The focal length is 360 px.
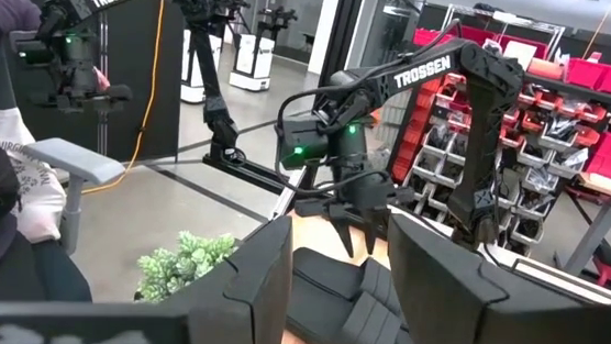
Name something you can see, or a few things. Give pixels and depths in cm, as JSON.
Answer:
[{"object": "black slides", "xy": [335, 298], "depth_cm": 53.3}]

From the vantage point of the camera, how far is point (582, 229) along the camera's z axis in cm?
309.3

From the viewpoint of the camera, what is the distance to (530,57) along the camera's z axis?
71.88 inches

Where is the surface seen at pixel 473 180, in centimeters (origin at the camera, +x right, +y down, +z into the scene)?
(30.3, 1.6, 64.0)

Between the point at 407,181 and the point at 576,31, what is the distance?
2448 mm

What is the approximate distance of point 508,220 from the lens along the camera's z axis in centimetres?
210.5

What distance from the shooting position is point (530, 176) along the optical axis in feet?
6.329

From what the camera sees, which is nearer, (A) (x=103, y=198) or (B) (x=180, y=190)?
(A) (x=103, y=198)

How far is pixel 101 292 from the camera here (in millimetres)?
1509

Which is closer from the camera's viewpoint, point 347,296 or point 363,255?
point 347,296

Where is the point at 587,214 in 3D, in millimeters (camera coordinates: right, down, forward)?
(2626, 399, 3283)

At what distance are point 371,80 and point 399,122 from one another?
2.192 metres

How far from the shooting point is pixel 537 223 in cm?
204.7

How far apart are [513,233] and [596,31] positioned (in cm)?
247.4

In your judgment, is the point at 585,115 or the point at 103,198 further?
the point at 103,198

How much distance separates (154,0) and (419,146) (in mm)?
1961

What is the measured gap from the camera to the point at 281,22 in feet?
15.005

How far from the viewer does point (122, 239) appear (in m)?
1.834
